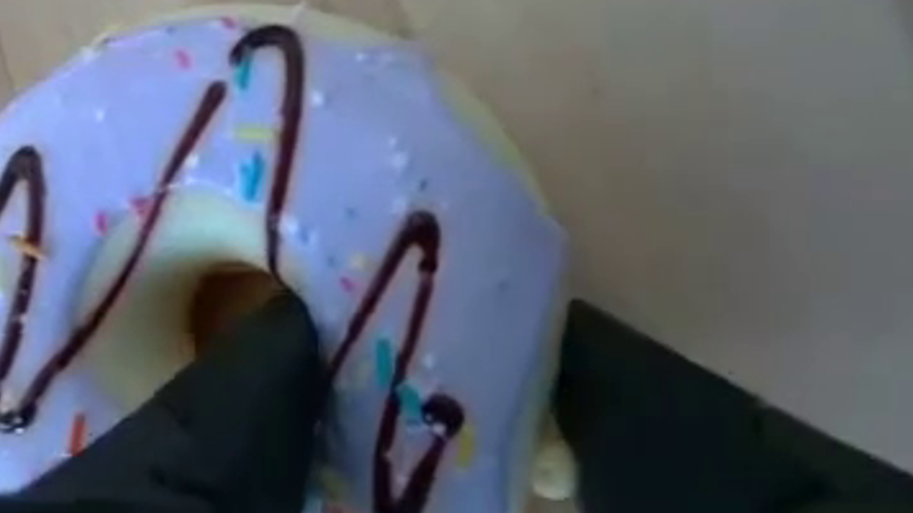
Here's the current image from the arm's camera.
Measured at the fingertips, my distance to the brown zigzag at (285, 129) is 3.5 centimetres.
